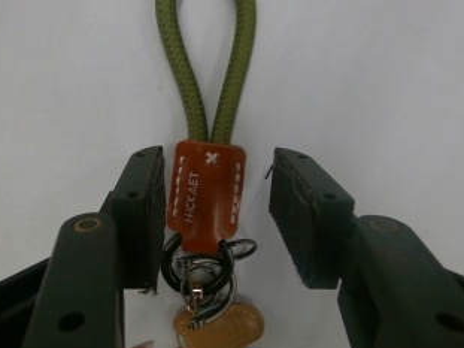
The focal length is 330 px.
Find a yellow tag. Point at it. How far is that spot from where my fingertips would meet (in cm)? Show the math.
Where the fingertips would meet: pixel (212, 165), depth ≈ 10.8 cm
Yellow tag: pixel (217, 341), depth ≈ 12.4 cm
Forward = object depth - fingertip depth = 12.4 - 10.8 = 1.6 cm
Right of the fingertips ≈ 0.2 cm
Down from the fingertips ≈ 6.7 cm
Total distance = √(forward² + right² + down²) = √(1.6² + 0.2² + 6.7²) = 6.9 cm
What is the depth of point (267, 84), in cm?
12.0
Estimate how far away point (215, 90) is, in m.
0.119
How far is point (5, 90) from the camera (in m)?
0.115
